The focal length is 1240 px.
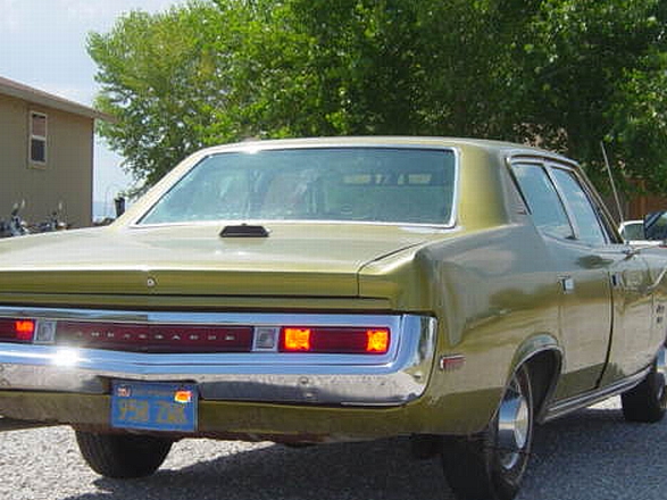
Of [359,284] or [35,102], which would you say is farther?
[35,102]

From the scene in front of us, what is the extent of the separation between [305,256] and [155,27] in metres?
61.0

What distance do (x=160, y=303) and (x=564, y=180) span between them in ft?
9.28

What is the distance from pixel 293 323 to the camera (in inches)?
176

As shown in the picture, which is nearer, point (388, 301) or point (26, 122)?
point (388, 301)

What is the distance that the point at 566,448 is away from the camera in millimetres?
7016

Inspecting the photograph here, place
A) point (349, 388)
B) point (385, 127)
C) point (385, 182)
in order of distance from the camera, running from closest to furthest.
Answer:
1. point (349, 388)
2. point (385, 182)
3. point (385, 127)

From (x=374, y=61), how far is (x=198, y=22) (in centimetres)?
492

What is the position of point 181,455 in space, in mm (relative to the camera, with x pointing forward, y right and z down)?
(6646, -815, 1097)

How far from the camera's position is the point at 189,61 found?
2483 inches

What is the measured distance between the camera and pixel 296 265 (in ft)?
14.9

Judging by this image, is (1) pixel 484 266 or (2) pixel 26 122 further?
(2) pixel 26 122

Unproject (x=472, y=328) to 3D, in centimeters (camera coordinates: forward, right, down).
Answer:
(471, 53, 30)

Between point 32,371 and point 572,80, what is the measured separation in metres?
20.3

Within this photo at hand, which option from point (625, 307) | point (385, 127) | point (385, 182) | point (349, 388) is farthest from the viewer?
point (385, 127)

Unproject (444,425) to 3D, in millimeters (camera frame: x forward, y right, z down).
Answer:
(4619, 415, 654)

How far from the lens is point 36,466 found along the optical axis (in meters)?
6.29

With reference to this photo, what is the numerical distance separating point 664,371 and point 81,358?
14.8 ft

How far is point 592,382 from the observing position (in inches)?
248

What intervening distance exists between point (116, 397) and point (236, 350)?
524 mm

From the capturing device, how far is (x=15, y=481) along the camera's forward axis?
593 cm

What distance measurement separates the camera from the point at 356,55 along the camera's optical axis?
23.1 meters

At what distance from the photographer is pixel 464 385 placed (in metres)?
4.66
